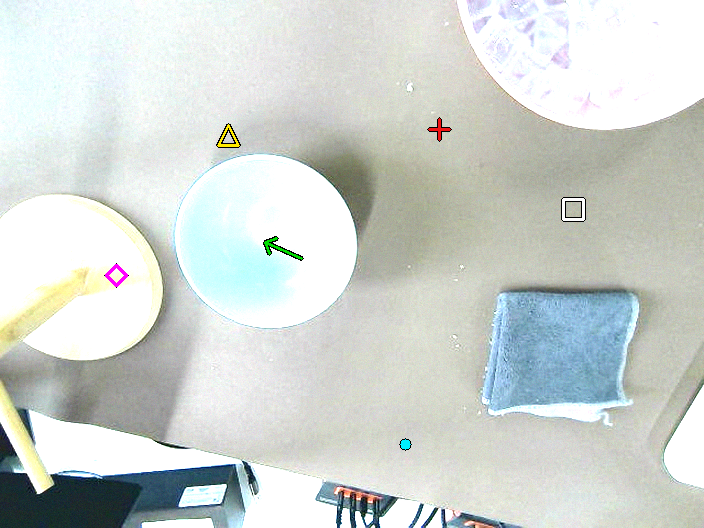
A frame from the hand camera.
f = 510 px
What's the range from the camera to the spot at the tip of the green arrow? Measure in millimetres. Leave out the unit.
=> 427
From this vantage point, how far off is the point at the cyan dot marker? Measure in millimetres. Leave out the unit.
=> 509
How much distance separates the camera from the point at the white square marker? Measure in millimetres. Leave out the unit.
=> 433
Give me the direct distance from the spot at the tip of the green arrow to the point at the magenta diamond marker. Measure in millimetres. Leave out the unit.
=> 132
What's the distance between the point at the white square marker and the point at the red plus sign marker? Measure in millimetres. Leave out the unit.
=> 136
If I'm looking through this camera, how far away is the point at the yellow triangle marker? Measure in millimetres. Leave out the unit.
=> 409
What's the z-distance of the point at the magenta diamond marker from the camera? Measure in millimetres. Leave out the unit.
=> 434
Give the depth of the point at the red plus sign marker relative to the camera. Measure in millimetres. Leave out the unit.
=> 410
